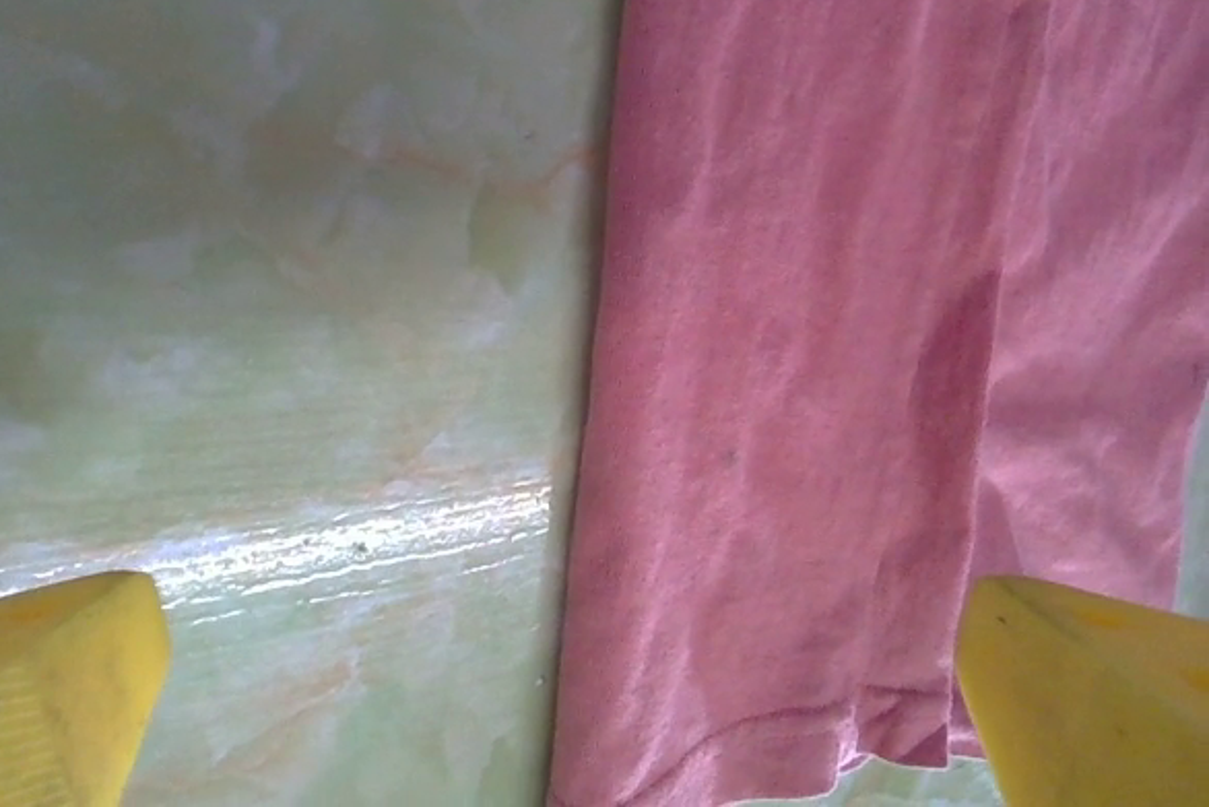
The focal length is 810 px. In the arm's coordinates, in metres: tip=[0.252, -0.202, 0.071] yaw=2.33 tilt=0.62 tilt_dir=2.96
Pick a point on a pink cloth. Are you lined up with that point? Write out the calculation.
Pink cloth: at (904, 337)
Spot straight below the gripper: (399, 433)
Offset right in the image ≈ 0.133 m
Offset up in the image ≈ 0.006 m
Image right, in the arm's axes = (cos(yaw), sin(yaw)) = (cos(2.33), sin(2.33)) = (-0.688, 0.725)
Image up, in the arm's axes = (-sin(yaw), cos(yaw)) = (-0.725, -0.688)
Move = offset right × image right + offset up × image up = 0.133 × (-0.688, 0.725) + 0.006 × (-0.725, -0.688) = (-0.096, 0.092) m
Goal = tip + move = (0.252, -0.202) + (-0.096, 0.092) = (0.156, -0.110) m
Length of the move = √((-0.096)² + 0.092²) = 0.133 m
Lined up (within 0.02 m)? 0.133 ≥ 0.02, so no
